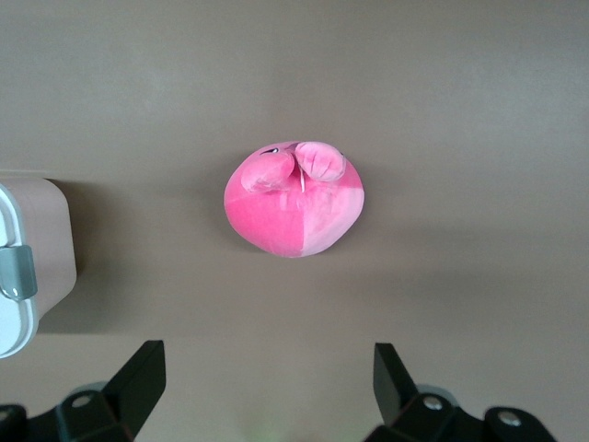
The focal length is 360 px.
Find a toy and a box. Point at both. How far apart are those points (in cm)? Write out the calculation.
Toy: pixel (295, 198), depth ≈ 39.8 cm
Box: pixel (28, 266), depth ≈ 40.4 cm
Gap in the image plane ≈ 31.6 cm
Depth gap = 40.4 - 39.8 = 0.6 cm
Distance = √(gap in the image plane² + depth gap²) = √(31.6² + 0.6²) = 31.6 cm
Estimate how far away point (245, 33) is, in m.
0.496
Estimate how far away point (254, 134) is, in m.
0.527
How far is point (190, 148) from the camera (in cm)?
53.1
